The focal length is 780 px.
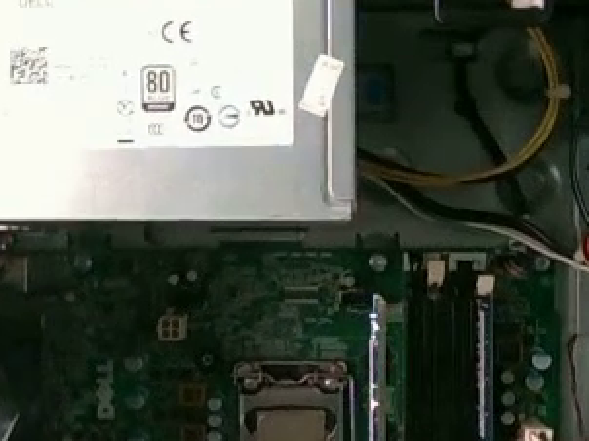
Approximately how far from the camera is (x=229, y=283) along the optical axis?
0.35m

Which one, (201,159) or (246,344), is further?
(246,344)

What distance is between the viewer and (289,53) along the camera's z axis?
0.20 m

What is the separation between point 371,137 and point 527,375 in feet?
0.42

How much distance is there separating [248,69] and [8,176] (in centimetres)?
6.9

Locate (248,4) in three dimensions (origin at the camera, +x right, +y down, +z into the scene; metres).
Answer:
(-0.012, -0.056, 0.206)

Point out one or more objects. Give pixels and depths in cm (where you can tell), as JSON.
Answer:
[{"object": "ram", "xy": [377, 412]}, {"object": "grey power supply", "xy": [102, 73], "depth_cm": 20.8}]

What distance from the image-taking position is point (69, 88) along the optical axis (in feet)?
0.68

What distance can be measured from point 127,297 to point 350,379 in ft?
0.35

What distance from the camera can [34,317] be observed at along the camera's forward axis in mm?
321

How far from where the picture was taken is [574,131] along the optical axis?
0.35 m

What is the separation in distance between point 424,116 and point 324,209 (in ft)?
0.55

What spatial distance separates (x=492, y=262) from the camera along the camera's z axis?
1.117 feet

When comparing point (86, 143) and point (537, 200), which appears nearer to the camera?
point (86, 143)

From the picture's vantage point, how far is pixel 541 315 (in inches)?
13.33

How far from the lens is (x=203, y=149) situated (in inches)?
8.10

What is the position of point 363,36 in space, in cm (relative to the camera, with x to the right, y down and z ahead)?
(3.2, -8.4, 35.8)
